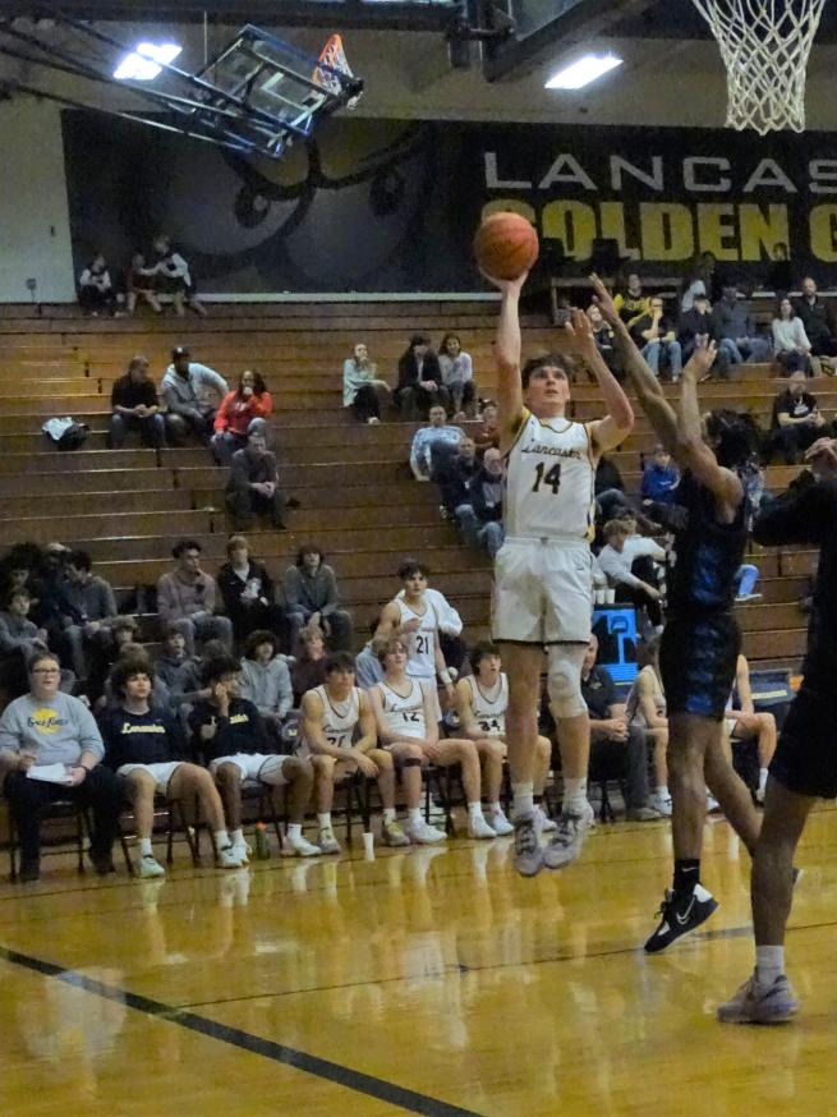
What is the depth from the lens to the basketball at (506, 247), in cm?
669.1
